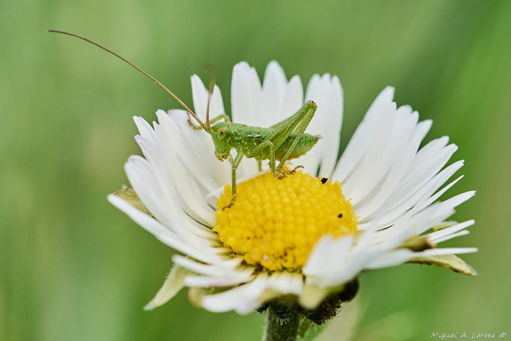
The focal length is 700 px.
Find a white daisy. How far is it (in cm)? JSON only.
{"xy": [289, 243], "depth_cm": 3.9}
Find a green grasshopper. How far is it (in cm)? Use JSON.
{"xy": [247, 136], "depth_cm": 4.7}
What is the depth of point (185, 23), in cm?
5.5
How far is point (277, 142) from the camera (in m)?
0.05
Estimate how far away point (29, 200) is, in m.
0.04
